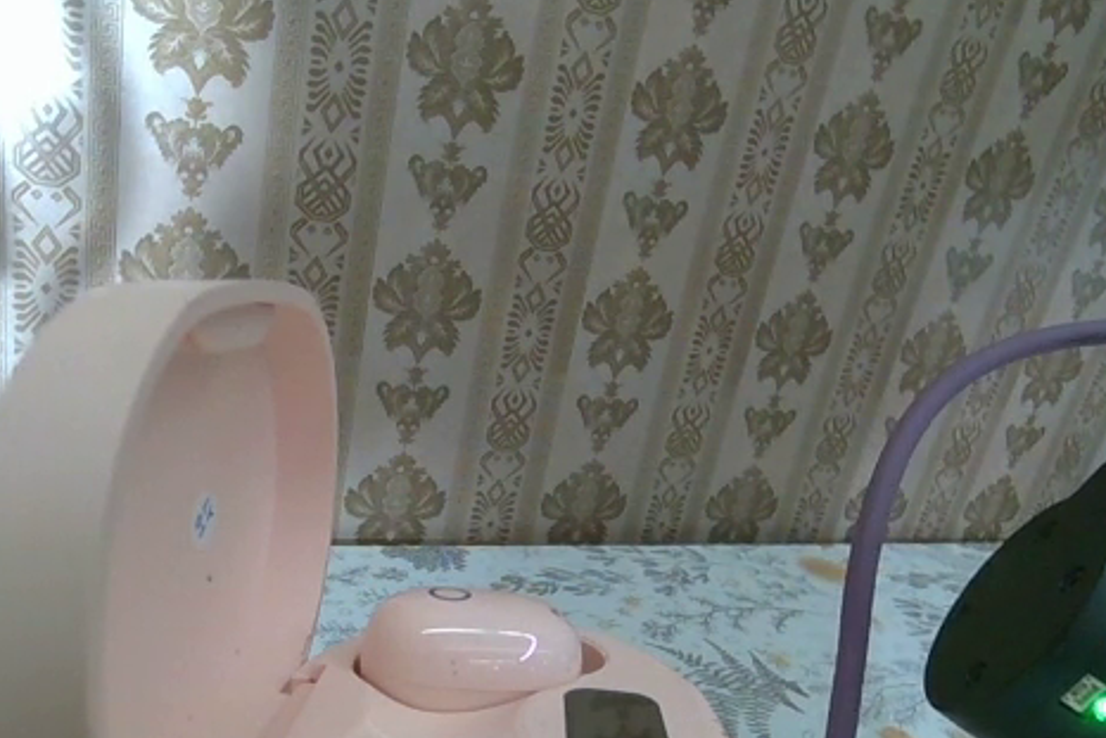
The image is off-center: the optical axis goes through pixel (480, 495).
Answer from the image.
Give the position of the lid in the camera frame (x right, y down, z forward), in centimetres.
(-2.4, 0.0, 6.7)
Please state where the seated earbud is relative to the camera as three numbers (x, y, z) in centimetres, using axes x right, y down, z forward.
(-0.3, 1.3, 8.1)
